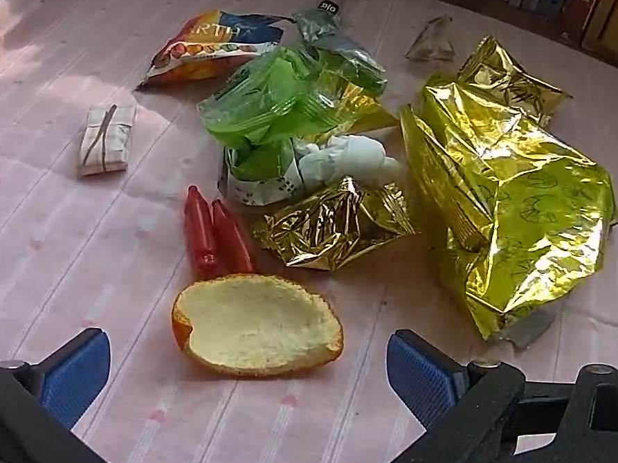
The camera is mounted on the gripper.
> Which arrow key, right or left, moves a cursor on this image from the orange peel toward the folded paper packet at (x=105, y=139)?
left
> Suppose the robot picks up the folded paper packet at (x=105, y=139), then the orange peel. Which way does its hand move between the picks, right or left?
right
